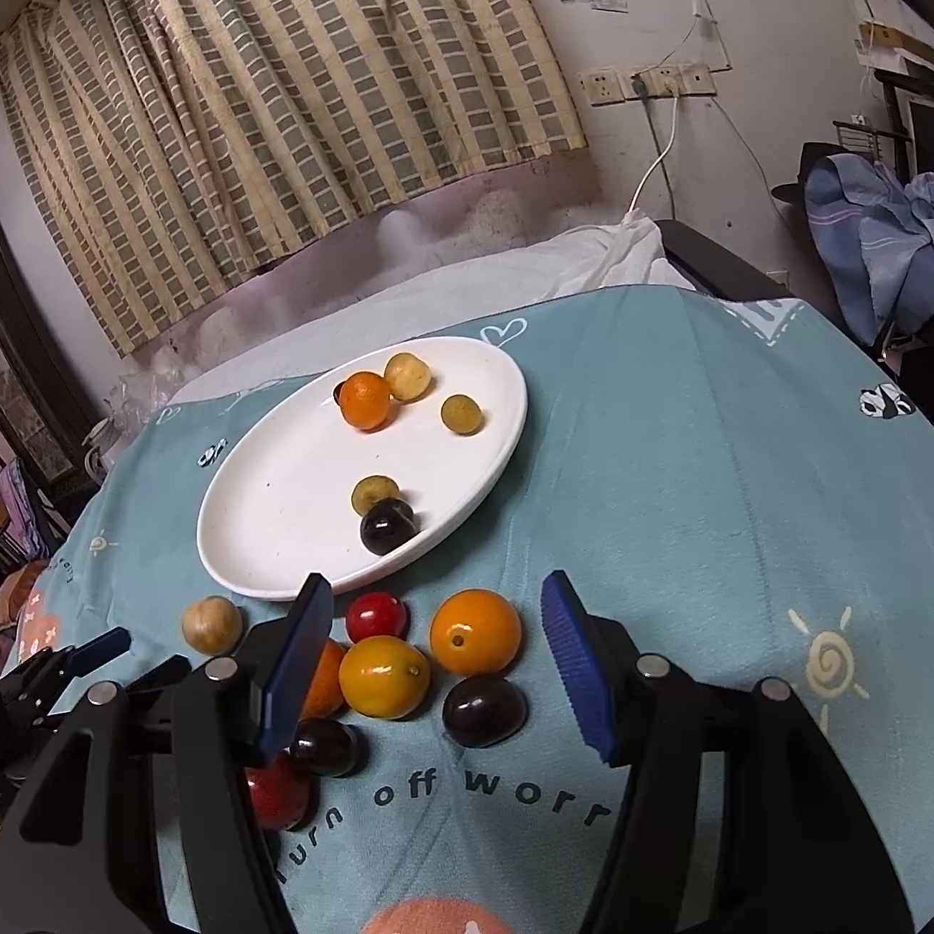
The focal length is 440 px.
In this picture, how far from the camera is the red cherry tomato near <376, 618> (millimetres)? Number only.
197
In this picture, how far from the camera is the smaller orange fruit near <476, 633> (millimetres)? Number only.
160
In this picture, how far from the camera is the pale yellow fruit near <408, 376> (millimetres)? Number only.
343
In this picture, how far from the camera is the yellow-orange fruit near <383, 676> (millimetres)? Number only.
163
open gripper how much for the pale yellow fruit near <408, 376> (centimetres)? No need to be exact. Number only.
4
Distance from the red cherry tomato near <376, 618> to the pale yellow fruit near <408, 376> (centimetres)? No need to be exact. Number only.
20
